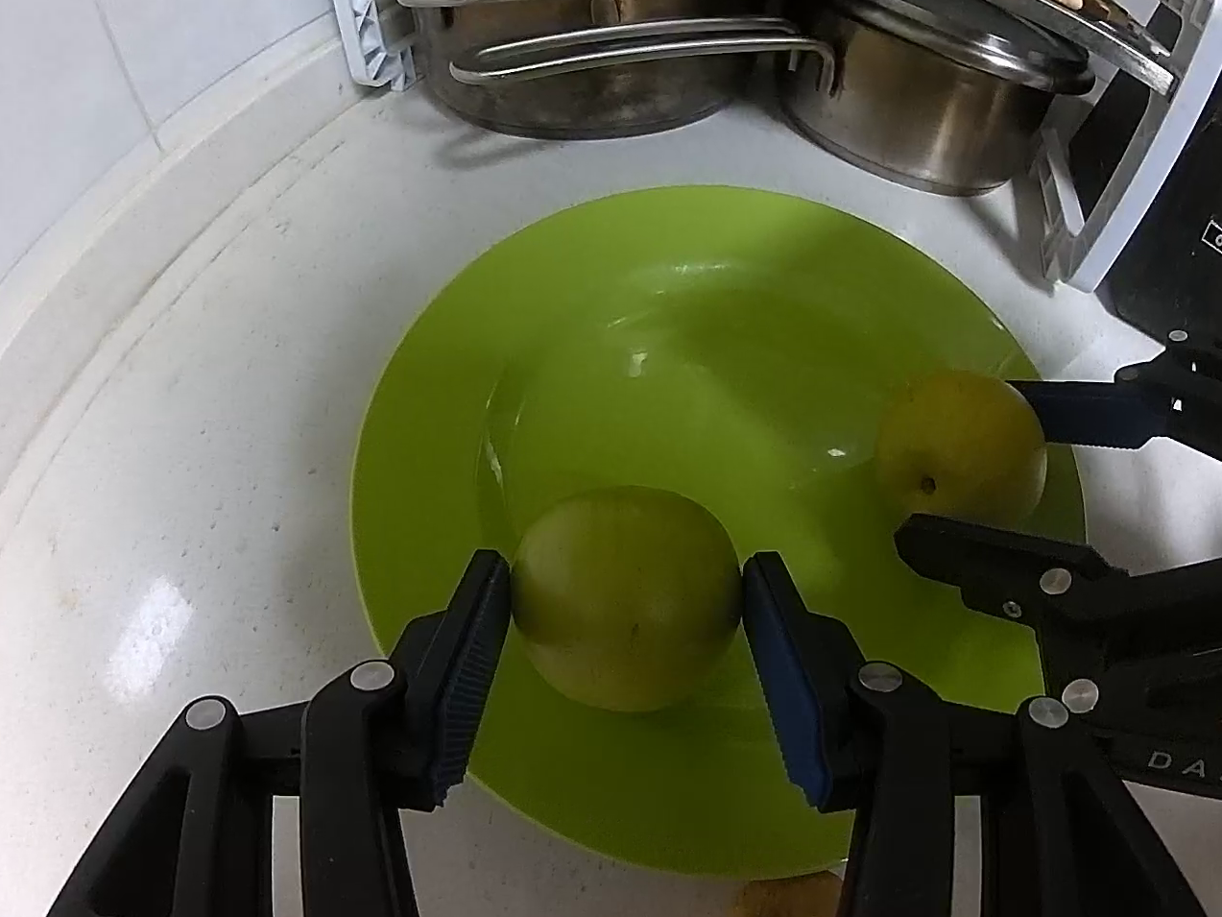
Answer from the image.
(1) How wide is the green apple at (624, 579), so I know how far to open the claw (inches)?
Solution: About 1.7 inches, judging by the image.
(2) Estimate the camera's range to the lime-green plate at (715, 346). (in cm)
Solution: About 19.2 centimetres from the camera.
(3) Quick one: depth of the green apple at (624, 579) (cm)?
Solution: It's roughly 10.1 centimetres from the lens.
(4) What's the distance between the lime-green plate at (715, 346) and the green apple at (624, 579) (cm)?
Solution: They're about 10.9 centimetres apart.
